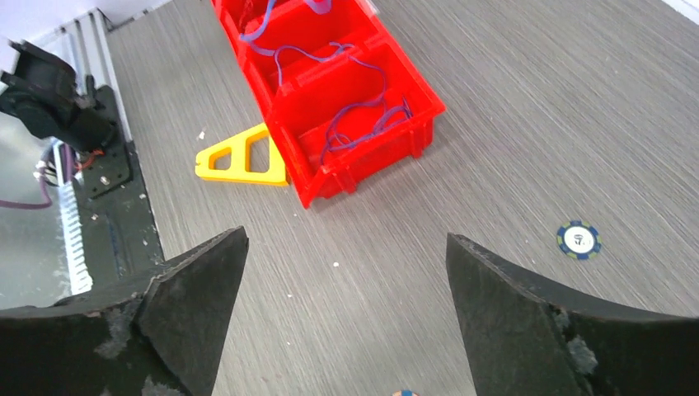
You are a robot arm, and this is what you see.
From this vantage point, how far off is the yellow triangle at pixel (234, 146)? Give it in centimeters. 47.0 cm from the camera.
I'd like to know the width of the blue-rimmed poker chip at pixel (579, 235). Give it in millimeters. Just about 40 mm.
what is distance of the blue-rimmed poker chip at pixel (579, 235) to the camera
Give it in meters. Estimated at 0.360 m.
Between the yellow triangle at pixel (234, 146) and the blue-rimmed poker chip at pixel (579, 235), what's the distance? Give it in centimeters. Roughly 41.6 cm.
